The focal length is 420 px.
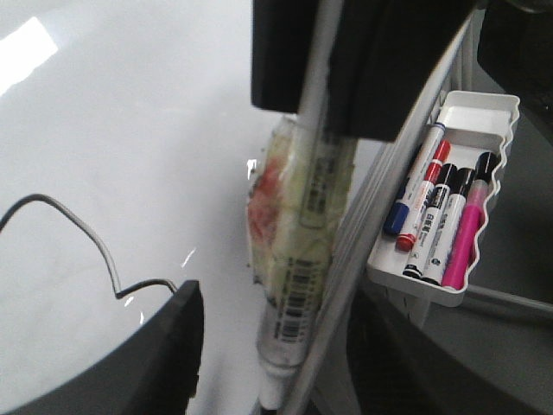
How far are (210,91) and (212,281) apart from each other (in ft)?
0.31

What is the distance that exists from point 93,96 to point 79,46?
0.082 feet

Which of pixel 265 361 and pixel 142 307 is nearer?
pixel 265 361

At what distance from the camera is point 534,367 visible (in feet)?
3.25

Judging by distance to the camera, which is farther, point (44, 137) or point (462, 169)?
point (462, 169)

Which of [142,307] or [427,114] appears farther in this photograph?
[427,114]

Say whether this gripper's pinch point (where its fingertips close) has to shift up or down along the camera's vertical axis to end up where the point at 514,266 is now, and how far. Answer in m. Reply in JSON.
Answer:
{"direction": "down", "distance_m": 0.167}

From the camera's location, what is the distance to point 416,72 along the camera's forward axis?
79 mm

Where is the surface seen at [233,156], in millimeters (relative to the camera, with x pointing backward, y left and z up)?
(-208, 21, 16)

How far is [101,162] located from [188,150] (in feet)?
0.12

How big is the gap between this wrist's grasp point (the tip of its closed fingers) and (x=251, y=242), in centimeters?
2.0

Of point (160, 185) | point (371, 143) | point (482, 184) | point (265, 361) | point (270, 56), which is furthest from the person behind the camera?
point (482, 184)

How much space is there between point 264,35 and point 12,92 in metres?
0.13

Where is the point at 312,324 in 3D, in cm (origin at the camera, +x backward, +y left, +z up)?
(-11.4, -0.9, -3.6)

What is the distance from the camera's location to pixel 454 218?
0.40m

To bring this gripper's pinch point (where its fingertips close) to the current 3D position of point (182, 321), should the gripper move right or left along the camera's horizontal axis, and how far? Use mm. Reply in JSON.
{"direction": "left", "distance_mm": 19}

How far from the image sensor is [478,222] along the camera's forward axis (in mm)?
396

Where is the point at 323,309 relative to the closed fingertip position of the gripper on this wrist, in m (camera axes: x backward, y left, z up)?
(-0.087, -0.023, -0.023)

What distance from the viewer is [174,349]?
85mm

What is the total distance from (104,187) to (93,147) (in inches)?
0.71

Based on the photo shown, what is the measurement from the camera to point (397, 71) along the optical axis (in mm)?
79

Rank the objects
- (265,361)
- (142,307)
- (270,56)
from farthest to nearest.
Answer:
(142,307)
(265,361)
(270,56)

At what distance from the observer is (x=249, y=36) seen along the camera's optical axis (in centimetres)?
24.0

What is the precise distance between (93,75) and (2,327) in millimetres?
107

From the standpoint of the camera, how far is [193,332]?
0.10 meters

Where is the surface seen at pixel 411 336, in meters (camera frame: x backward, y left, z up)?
(-0.086, -0.027, -0.029)

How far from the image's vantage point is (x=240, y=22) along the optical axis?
0.790 feet
